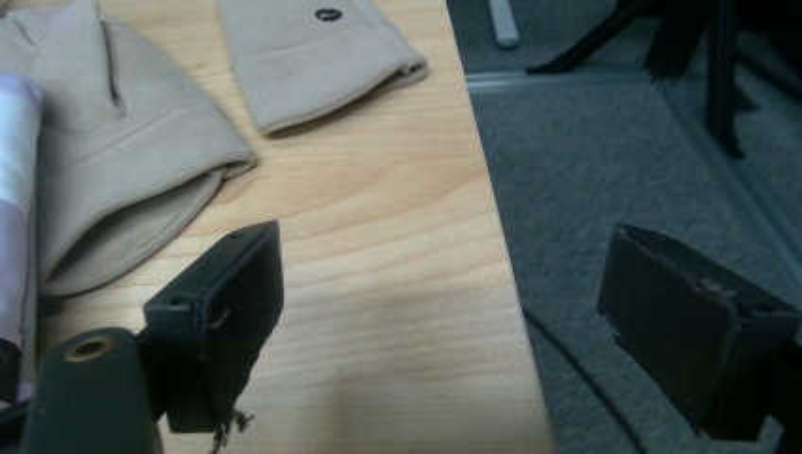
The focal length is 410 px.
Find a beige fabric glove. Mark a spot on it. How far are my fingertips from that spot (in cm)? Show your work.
Where the fingertips would meet: pixel (432, 250), depth ≈ 11.2 cm
Beige fabric glove: pixel (318, 52), depth ≈ 20.4 cm
Forward = object depth - fingertip depth = 20.4 - 11.2 = 9.2 cm
Right of the fingertips ≈ -4.9 cm
Down from the fingertips ≈ -9.4 cm
Distance = √(forward² + right² + down²) = √(9.2² + (-4.9)² + (-9.4)²) = 14.0 cm
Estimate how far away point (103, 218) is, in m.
0.152
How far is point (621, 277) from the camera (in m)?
0.085
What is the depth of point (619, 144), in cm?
101.6
